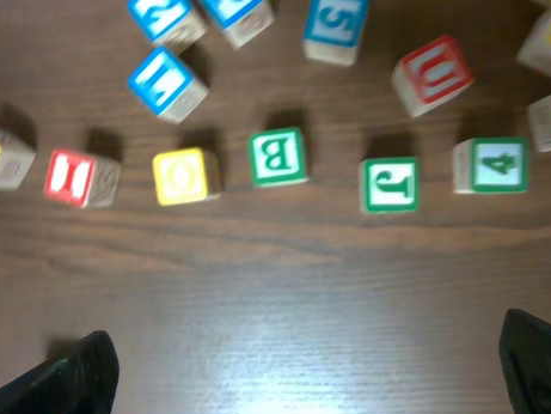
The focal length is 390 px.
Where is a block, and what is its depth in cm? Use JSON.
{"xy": [432, 75], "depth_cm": 21.1}
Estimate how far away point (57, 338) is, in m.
0.277
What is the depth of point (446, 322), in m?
0.247
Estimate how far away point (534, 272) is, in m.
0.239
